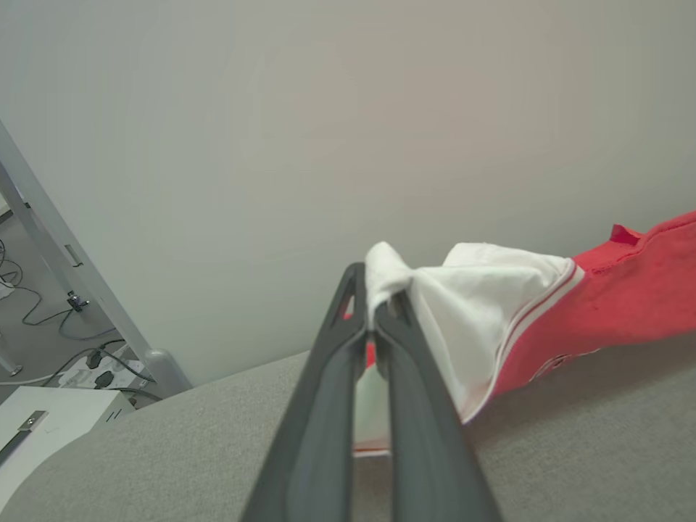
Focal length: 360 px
[request] Please determine how far apart the spot at pixel (263, 318) and the spot at pixel (31, 289) are.
1: 127.0 cm 2: 606.7 cm 3: 277.6 cm
[reply] 1
[request] Which has the lower depth value, the spot at pixel (122, 194) or the spot at pixel (31, 289)?
1: the spot at pixel (31, 289) 2: the spot at pixel (122, 194)
[reply] 2
[request] The spot at pixel (73, 38) and the spot at pixel (586, 183): which of them is farther from the lens?
1: the spot at pixel (586, 183) 2: the spot at pixel (73, 38)
[reply] 1
[request] How much distance lies between the spot at pixel (586, 183) and the spot at pixel (73, 38), point to point?
1: 18.1 cm 2: 66.8 cm 3: 34.8 cm 4: 9.4 cm
[reply] 2
[request] How far away does the spot at pixel (263, 318) sit from the point where this was shot?
1: 234.3 cm 2: 26.4 cm 3: 54.7 cm 4: 113.2 cm
[reply] 3
[request] how far away is the spot at pixel (657, 210) from the camera in this shot
1: 58.0 cm 2: 92.3 cm 3: 234.4 cm 4: 147.1 cm
[reply] 1
